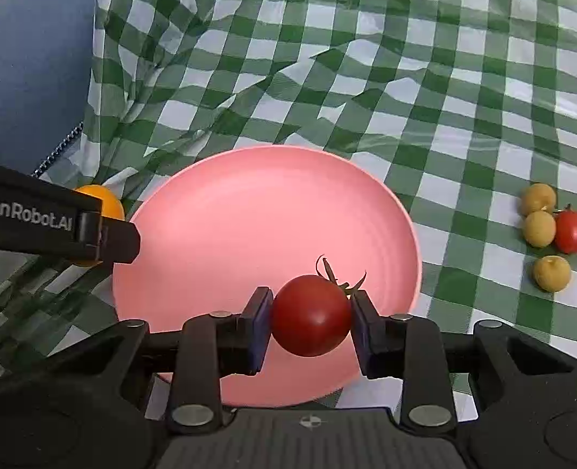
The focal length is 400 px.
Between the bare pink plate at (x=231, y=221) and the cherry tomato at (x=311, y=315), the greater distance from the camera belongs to the bare pink plate.
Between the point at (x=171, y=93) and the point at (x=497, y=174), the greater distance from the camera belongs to the point at (x=171, y=93).
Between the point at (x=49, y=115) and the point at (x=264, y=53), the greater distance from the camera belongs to the point at (x=264, y=53).
